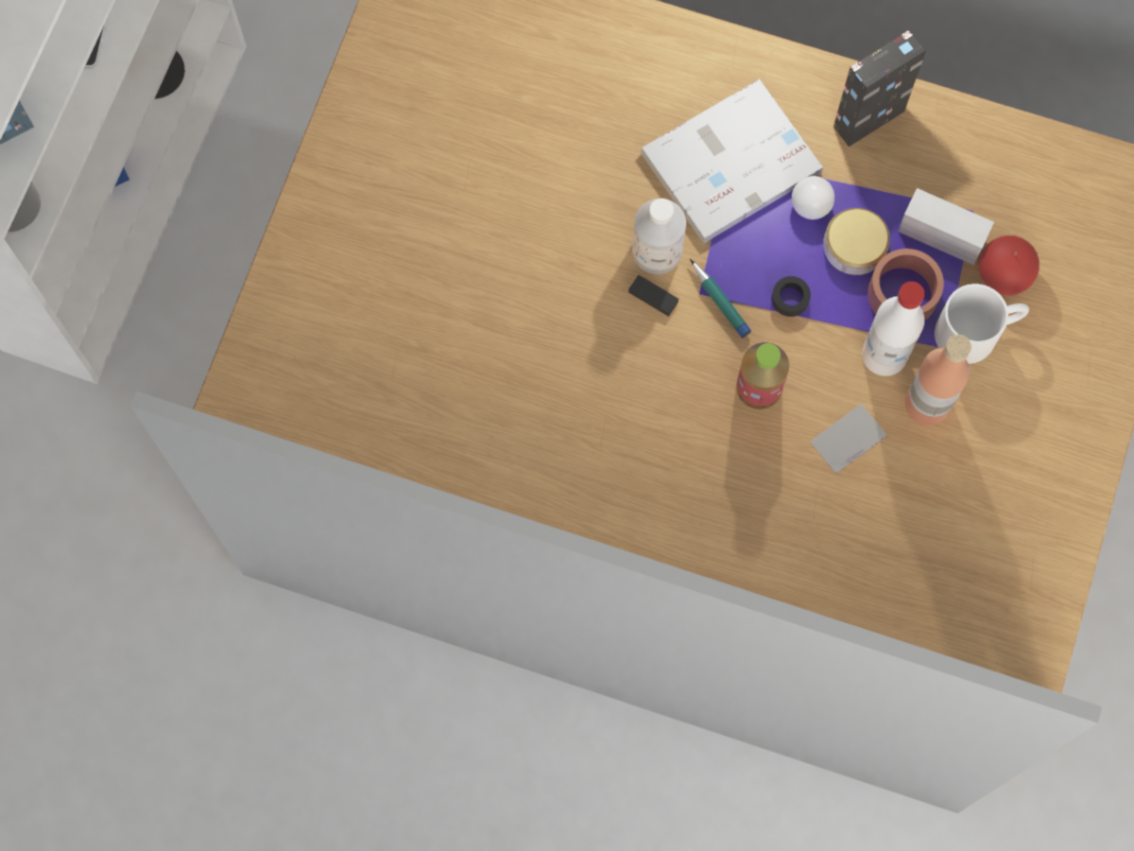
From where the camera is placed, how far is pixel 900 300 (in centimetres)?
257.3

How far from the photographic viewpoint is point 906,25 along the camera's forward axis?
3204 mm

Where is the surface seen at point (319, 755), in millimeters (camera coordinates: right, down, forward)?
(-388, 519, 3331)

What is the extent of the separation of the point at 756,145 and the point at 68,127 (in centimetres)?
102.8

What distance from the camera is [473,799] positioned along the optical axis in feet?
10.865

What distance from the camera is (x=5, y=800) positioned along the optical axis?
331.2cm

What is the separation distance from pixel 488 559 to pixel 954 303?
69.9cm

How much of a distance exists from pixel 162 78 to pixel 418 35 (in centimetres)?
58.4

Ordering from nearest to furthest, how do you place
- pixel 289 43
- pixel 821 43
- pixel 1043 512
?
pixel 1043 512 < pixel 821 43 < pixel 289 43

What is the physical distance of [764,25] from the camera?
3349 millimetres

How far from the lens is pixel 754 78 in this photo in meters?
2.907

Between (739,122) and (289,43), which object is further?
(289,43)

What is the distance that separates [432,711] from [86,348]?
839 mm

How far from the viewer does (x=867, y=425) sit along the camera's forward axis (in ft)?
9.066

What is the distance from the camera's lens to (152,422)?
2580 millimetres

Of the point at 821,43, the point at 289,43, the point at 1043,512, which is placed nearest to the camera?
the point at 1043,512

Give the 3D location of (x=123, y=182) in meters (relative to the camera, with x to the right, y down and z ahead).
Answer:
(-0.718, -0.394, 3.430)

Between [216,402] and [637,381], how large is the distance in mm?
551

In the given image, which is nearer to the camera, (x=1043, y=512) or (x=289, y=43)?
(x=1043, y=512)

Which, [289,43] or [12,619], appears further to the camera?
[289,43]

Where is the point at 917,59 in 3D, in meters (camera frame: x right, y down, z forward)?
(0.450, -0.471, 2.725)

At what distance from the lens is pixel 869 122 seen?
2.838 metres

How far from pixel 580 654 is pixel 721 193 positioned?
2.360 ft
